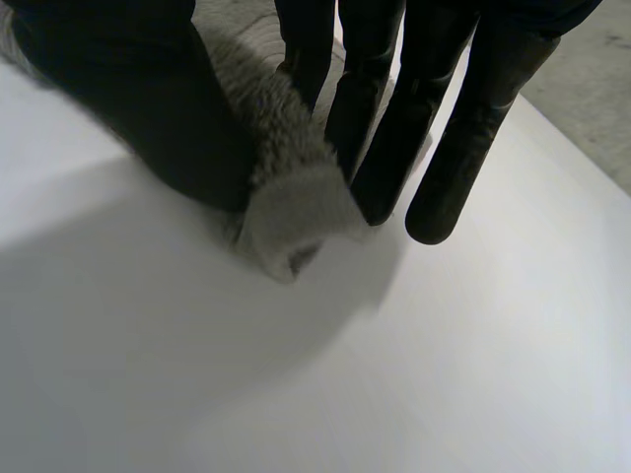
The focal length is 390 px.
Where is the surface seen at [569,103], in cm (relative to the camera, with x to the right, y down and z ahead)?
(34.2, -17.2, 51.1)

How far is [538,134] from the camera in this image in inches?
18.61

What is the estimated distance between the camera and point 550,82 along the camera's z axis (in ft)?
1.681

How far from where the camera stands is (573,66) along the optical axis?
1.617ft

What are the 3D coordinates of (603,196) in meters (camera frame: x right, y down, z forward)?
(0.347, -0.044, 0.457)

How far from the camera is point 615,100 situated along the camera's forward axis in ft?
1.591

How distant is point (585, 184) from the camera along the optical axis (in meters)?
0.450

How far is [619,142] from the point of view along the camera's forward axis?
50.0cm

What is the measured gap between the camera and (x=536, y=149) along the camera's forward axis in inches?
17.49

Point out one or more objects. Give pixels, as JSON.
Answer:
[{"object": "towel", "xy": [297, 207]}]

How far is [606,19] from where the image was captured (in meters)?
0.458
